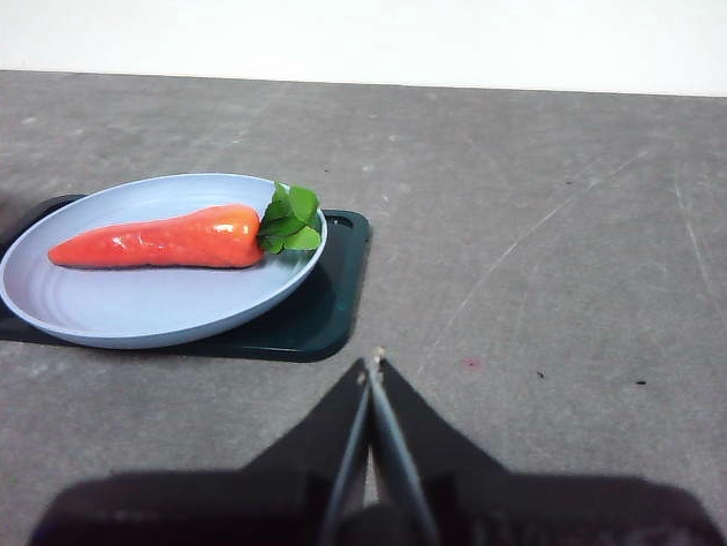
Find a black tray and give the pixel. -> (x=323, y=306)
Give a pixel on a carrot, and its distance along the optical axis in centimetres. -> (x=167, y=239), 33.5 cm
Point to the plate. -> (x=133, y=306)
